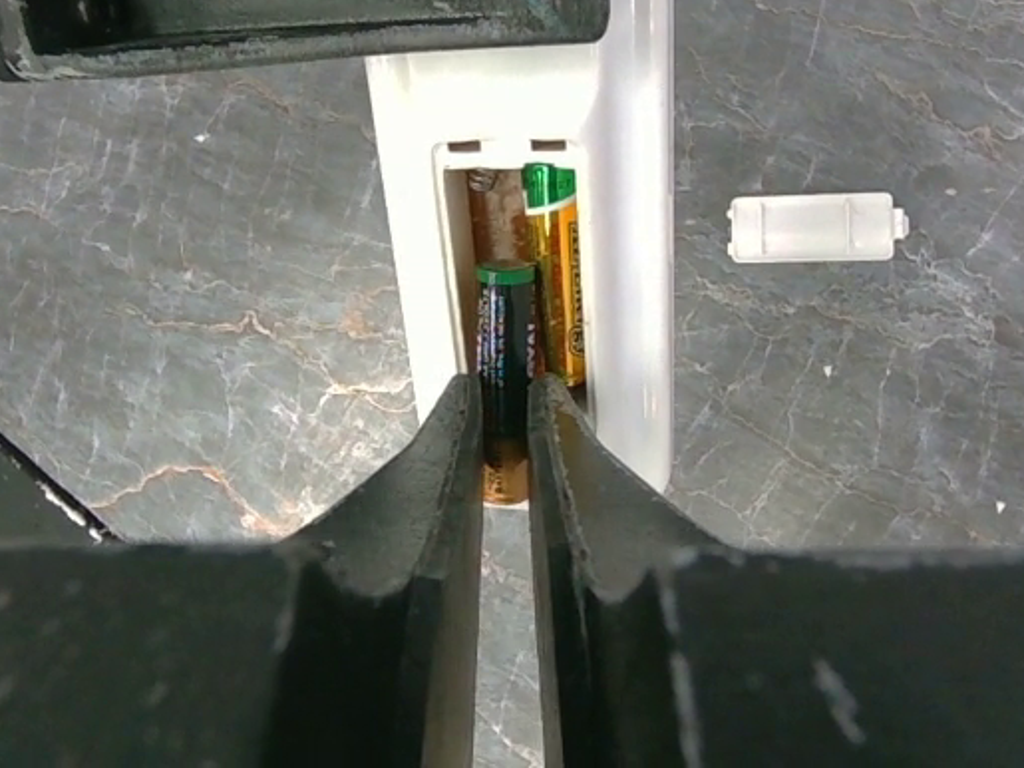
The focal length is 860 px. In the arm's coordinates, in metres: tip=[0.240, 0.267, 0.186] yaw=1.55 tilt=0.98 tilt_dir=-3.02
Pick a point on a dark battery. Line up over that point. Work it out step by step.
Dark battery: at (506, 335)
Where the gripper would land: (507, 389)
Gap right in the image ≈ 0.002 m
Gap up in the image ≈ 0.010 m
Image right, in the arm's axes = (cos(yaw), sin(yaw)) = (cos(1.55), sin(1.55)) = (0.021, 1.000)
Image up, in the arm's axes = (-sin(yaw), cos(yaw)) = (-1.000, 0.021)
Move = gap right × image right + gap up × image up = 0.002 × (0.021, 1.000) + 0.010 × (-1.000, 0.021) = (-0.010, 0.002) m
Goal = tip + move = (0.240, 0.267) + (-0.010, 0.002) = (0.230, 0.269) m
Length of the move = √((-0.010)² + 0.002²) = 0.010 m
Lined up already (within 0.02 m)? 0.010 < 0.02, so yes
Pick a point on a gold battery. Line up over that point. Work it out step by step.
Gold battery: at (553, 201)
Where the gripper would land: (507, 389)
Gap right in the image ≈ 0.010 m
Gap up in the image ≈ 0.030 m
Image right, in the arm's axes = (cos(yaw), sin(yaw)) = (cos(1.55), sin(1.55)) = (0.021, 1.000)
Image up, in the arm's axes = (-sin(yaw), cos(yaw)) = (-1.000, 0.021)
Move = gap right × image right + gap up × image up = 0.010 × (0.021, 1.000) + 0.030 × (-1.000, 0.021) = (-0.030, 0.011) m
Goal = tip + move = (0.240, 0.267) + (-0.030, 0.011) = (0.210, 0.278) m
Length of the move = √((-0.030)² + 0.011²) = 0.032 m
Lined up already (within 0.02 m)? 0.032 ≥ 0.02, so no
